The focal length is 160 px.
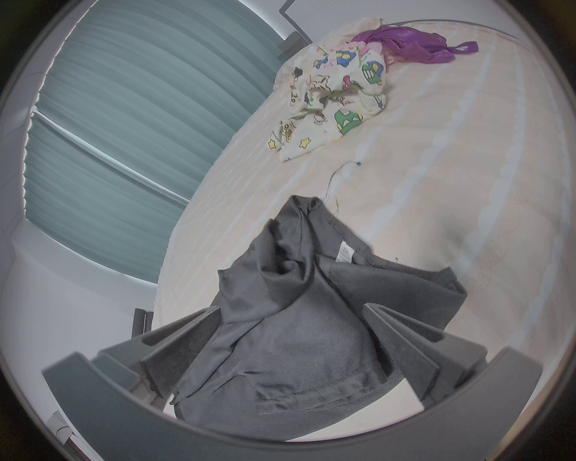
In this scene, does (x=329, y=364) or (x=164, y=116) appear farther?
(x=164, y=116)

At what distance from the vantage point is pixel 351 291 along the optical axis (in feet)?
0.39

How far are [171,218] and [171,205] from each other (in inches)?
6.24

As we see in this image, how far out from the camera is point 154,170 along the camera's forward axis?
1120mm

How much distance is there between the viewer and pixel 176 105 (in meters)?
0.89

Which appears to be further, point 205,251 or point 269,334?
point 205,251

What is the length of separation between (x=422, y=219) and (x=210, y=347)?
1.110 ft

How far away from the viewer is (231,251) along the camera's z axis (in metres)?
0.30

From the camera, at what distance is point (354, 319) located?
0.347 feet

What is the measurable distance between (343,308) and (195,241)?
55.0cm

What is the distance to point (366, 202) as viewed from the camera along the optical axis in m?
0.15

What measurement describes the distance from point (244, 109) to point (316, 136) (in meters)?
1.35

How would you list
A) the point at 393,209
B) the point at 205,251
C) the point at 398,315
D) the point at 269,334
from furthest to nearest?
the point at 205,251 → the point at 269,334 → the point at 393,209 → the point at 398,315

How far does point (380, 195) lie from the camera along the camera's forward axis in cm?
14.1

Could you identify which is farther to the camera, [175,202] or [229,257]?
[175,202]

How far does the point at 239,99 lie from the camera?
3.509 feet

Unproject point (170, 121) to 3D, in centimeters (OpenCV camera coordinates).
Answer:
(-99.6, -92.4, 94.8)

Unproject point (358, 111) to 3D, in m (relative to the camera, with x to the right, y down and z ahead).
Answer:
(0.105, -0.177, 0.186)

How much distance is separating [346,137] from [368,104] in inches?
2.43

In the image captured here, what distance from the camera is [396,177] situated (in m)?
0.13

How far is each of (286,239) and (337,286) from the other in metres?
0.08

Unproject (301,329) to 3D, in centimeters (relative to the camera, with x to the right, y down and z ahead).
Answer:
(1.3, 9.3, 13.2)

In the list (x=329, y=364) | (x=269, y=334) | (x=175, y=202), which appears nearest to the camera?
(x=329, y=364)
